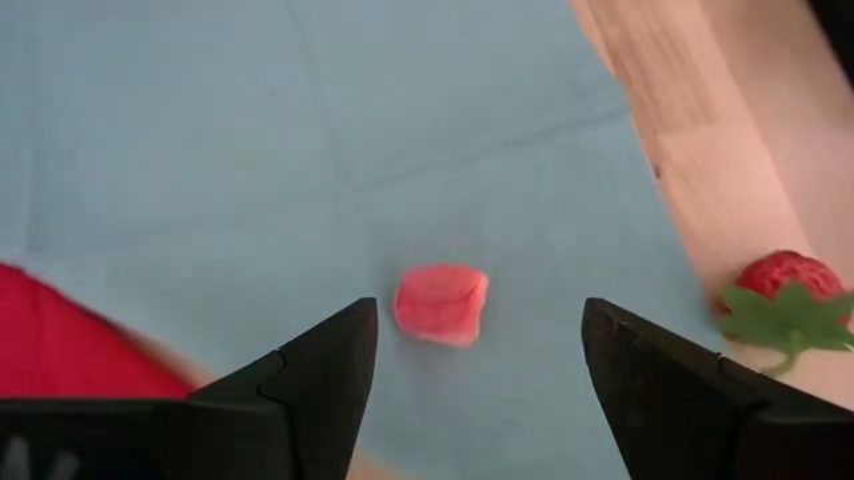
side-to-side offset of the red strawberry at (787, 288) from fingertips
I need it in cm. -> 10.0 to the right
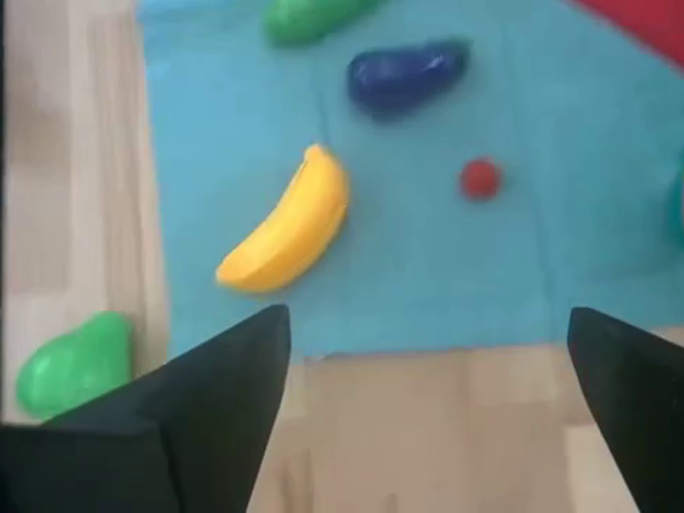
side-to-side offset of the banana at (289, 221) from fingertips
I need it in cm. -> 6.5 to the left
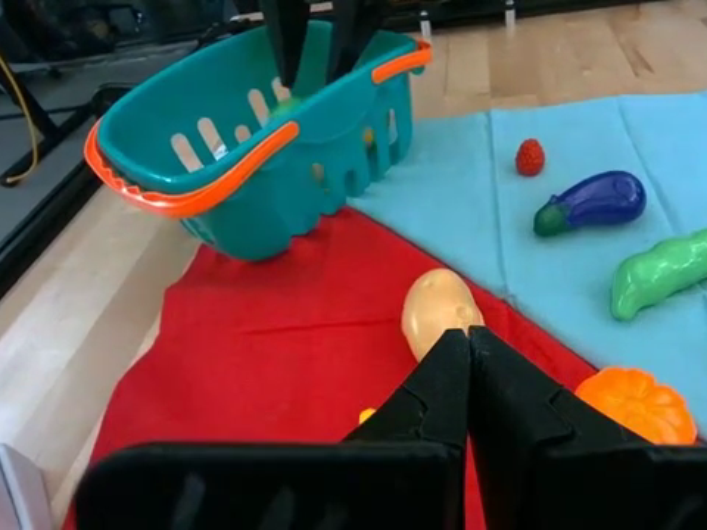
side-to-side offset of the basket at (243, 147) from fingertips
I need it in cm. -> 11.0 to the left
